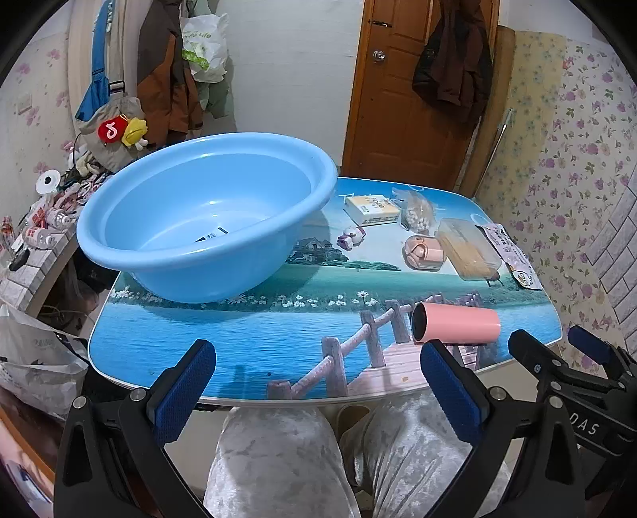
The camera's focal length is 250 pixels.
Query: Find a light blue basin. Give the pixel, then the depth in cm. Write NOT_FOUND for anything that's not in the picture.
Result: column 207, row 215, 29 cm
